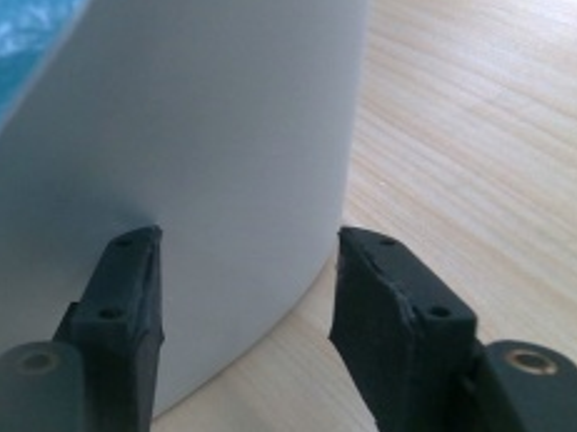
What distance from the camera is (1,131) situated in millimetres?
70

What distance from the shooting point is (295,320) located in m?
0.185

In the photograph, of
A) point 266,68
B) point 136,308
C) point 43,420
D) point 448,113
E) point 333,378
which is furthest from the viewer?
point 448,113

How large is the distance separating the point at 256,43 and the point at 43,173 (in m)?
0.052

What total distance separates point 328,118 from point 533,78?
16.7 cm

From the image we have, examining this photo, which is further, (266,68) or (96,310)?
(266,68)

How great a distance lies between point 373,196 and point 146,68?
13.8 cm

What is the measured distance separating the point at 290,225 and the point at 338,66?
0.178 feet

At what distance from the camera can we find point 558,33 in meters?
0.290

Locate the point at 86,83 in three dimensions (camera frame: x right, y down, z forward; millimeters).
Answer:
(-36, -24, 93)

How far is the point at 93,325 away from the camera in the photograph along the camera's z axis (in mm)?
68

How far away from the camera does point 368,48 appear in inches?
11.49

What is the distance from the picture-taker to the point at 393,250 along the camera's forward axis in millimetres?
97

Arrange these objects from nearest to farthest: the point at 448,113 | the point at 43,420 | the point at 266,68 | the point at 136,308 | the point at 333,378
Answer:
the point at 43,420 < the point at 136,308 < the point at 266,68 < the point at 333,378 < the point at 448,113

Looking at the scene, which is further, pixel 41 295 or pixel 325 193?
pixel 325 193

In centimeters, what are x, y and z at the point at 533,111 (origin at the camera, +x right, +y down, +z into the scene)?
(10.3, -4.4, 25.2)

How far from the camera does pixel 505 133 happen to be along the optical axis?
24.3 centimetres

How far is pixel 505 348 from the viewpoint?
7.7 cm

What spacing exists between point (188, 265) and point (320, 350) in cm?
7.0

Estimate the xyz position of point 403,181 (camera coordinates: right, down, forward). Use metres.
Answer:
(0.045, -0.014, 0.227)

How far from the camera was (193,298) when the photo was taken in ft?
0.452

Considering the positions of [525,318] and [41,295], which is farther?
[525,318]
